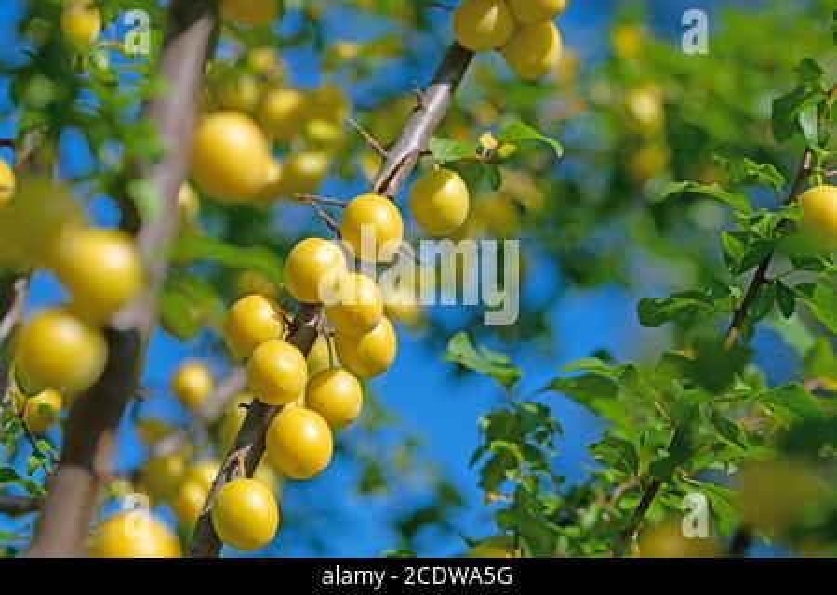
**Question:** For my lab report, what is the width of the ripe yellow fruit near column 99, row 272?
**Answer:** 1.0 inches

**Question:** Which is more close to camera, the green leaf near column 709, row 192 or the ripe yellow fruit near column 99, row 272?
**Answer:** The ripe yellow fruit

**Question:** How far are the green leaf near column 709, row 192 and the tree branch near column 313, row 315 from each other?
**Answer:** 6.5 inches

